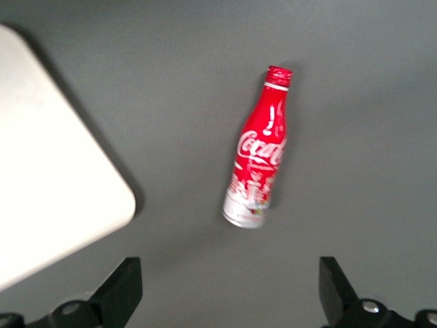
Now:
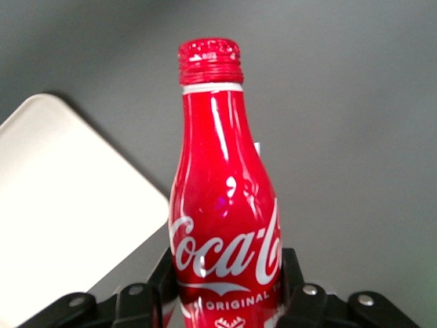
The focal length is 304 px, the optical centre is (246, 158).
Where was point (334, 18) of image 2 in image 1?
[397, 27]
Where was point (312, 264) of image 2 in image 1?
[292, 306]
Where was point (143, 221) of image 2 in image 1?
[104, 216]
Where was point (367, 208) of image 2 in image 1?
[371, 257]
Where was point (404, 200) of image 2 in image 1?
[414, 258]
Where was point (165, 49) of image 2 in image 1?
[180, 10]
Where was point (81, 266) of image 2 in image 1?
[14, 252]
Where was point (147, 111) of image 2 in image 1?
[140, 84]
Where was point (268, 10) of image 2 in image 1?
out of view
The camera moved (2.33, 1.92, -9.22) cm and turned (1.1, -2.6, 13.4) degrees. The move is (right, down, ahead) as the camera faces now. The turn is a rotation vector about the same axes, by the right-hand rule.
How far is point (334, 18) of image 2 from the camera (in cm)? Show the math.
Same point in image 1: (397, 27)
Lens distortion: small
With the camera's turn undone = (397, 27) rotated by (-1.1, 2.6, -13.4) degrees = (378, -2)
Parallax in x = 378 − 334 = 44 px
Pixels from centre = 378 − 246 = 132 px
Depth = (focal length × move right − pixels from centre × move ahead) ÷ parallax = (304 × 2.33 − 132 × (-9.22)) ÷ 44 = (708.32 − (-1217.04)) ÷ 44 = 1925.36 ÷ 44 = 43.8 cm
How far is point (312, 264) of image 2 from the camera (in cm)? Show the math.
Same point in image 1: (292, 306)
Lens distortion: small
With the camera's turn undone = (292, 306) rotated by (-1.1, 2.6, -13.4) degrees = (341, 298)
Parallax in y = 298 − 264 = 34 px
Pixels from centre = 298 − 158 = 140 px
Depth = (focal length × move down − pixels from centre × move ahead) ÷ parallax = (304 × 1.92 − 140 × (-9.22)) ÷ 34 = (583.68 − (-1290.8)) ÷ 34 = 1874.48 ÷ 34 = 55.1 cm
